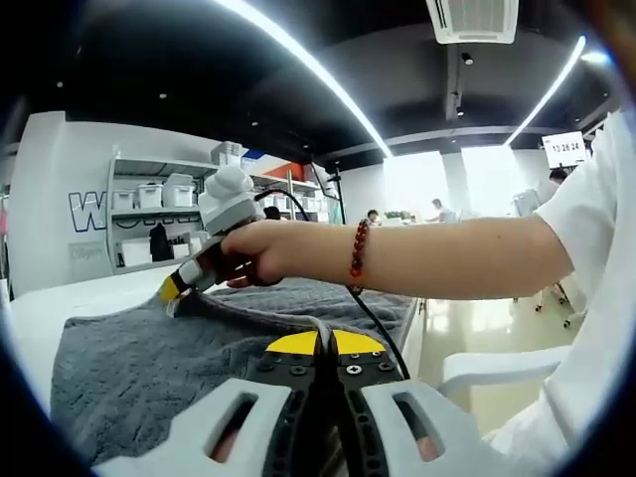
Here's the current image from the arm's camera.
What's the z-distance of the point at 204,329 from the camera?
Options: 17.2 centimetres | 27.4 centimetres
17.2 centimetres
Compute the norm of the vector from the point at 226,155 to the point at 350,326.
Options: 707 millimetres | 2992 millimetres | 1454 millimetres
2992 millimetres
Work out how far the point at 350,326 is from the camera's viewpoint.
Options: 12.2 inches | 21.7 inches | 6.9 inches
6.9 inches
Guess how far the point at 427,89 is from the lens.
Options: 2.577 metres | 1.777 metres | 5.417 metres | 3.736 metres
2.577 metres
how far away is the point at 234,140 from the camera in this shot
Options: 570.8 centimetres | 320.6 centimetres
320.6 centimetres
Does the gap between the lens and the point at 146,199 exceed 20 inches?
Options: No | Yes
Yes
